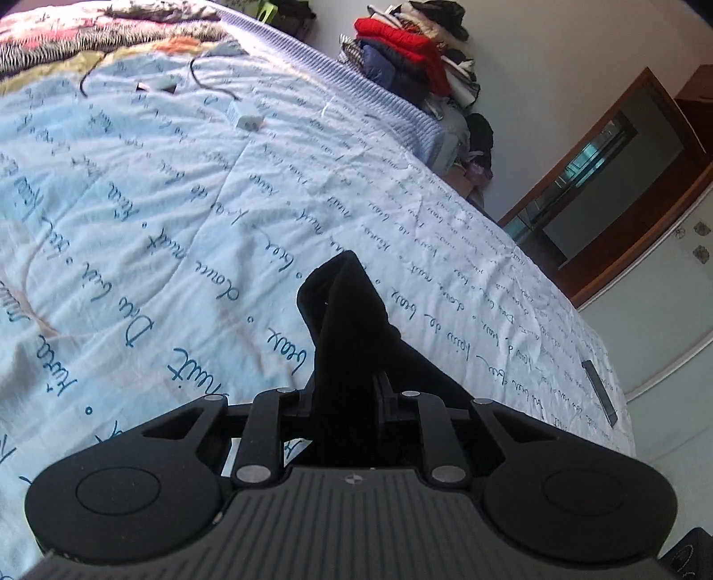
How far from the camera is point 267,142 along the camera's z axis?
1.275ft

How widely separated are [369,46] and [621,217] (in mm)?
2370

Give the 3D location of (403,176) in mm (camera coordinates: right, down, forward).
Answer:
(91, -226, 576)

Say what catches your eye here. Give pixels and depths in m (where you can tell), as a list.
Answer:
- black pants (351, 322)
- pale blue quilt (179, 201): 0.252 m
- dark phone (599, 393): 0.540 m

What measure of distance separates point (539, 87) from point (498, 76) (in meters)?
0.32

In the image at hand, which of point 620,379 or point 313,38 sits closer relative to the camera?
point 620,379

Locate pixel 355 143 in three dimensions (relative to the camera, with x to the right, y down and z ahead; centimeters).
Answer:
(0.3, -28.4, 55.7)

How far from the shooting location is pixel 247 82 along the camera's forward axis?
495 mm

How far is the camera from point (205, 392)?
18.5 centimetres

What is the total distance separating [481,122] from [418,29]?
827mm

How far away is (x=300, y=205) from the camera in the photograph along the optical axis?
13.47 inches

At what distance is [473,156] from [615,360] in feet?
5.23

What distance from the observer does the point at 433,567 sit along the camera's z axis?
0.04 metres

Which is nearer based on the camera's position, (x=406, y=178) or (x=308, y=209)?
(x=308, y=209)

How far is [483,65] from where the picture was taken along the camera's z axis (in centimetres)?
181.2

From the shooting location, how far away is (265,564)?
3.7 centimetres

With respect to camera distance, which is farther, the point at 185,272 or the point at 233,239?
the point at 233,239

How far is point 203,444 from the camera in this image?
0.07m
